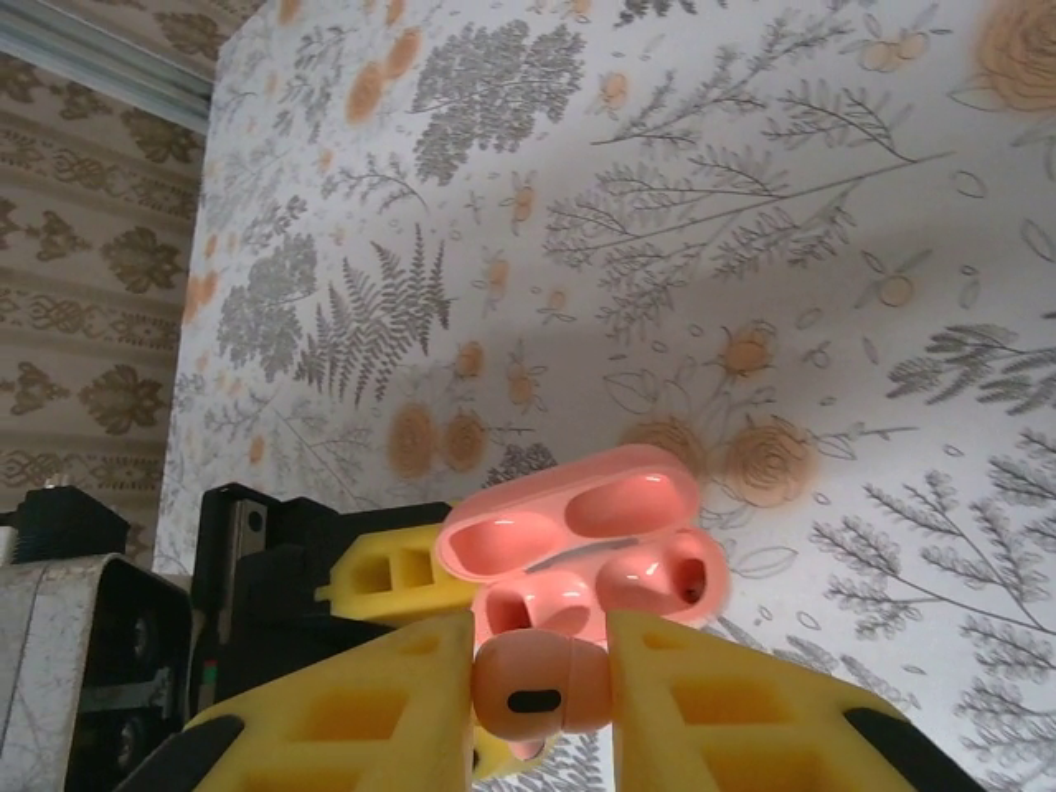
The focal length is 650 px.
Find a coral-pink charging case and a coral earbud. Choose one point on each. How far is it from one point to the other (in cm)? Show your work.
Coral-pink charging case: pixel (570, 543), depth ≈ 14.5 cm
Coral earbud: pixel (540, 683), depth ≈ 8.7 cm
Difference across the image ≈ 0.9 cm
Depth difference = 14.5 - 8.7 = 5.8 cm
Straight-line distance = sqrt(difference across the image^2 + depth difference^2) = sqrt(0.9^2 + 5.8^2) = 5.9 cm
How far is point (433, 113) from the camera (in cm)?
36.2
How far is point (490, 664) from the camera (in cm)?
8.8
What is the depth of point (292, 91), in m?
0.492
